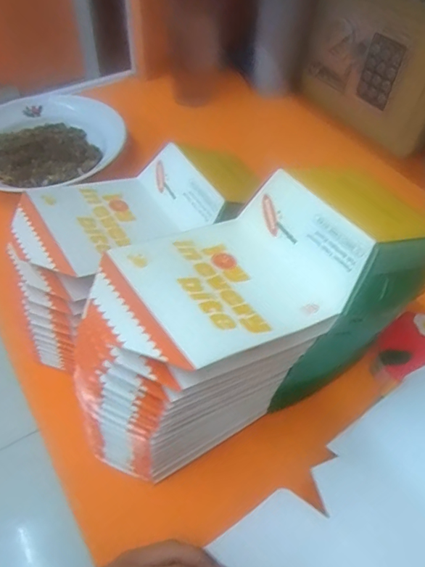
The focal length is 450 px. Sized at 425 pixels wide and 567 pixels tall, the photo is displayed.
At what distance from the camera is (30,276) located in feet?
1.111

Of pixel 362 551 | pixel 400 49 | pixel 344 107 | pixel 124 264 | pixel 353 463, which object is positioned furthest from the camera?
pixel 344 107

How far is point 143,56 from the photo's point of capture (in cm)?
69.6

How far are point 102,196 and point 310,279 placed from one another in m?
0.204

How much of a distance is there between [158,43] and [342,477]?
0.647 meters

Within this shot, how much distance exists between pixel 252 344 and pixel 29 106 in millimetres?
548

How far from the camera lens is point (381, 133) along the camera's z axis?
23.91 inches

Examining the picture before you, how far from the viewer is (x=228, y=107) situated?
669mm

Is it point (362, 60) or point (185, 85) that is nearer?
point (362, 60)

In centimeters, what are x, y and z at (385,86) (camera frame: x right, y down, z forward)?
(21.2, -24.2, 58.7)

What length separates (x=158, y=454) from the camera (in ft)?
1.048

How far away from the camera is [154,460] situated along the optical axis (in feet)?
1.059

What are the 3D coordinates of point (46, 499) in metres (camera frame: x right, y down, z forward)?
(-0.438, 0.571, 1.139)

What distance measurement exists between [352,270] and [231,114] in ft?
1.481

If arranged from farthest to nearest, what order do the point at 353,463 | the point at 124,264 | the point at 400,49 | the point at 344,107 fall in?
the point at 344,107 > the point at 400,49 > the point at 353,463 > the point at 124,264

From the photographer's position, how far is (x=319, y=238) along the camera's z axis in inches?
11.64

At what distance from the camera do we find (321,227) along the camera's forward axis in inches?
11.61

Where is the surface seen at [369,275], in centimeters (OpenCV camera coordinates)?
(9.4, -0.5, 28.0)

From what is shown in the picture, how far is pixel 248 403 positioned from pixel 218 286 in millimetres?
108

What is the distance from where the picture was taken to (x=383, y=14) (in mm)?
553

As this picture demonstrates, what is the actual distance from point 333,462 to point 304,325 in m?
0.134

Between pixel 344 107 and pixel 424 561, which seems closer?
pixel 424 561
